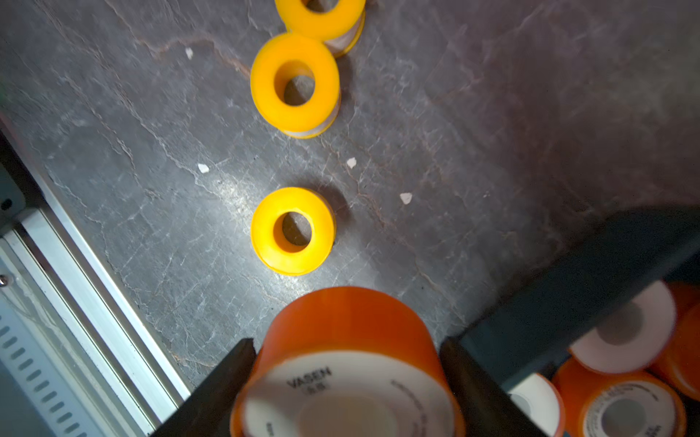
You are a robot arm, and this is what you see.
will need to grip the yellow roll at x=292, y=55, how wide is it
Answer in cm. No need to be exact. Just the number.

6

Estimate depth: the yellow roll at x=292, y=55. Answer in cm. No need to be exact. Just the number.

16

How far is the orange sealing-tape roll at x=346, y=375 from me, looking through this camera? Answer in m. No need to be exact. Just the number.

0.07

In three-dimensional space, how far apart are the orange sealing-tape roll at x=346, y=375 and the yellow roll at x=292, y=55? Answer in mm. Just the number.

167

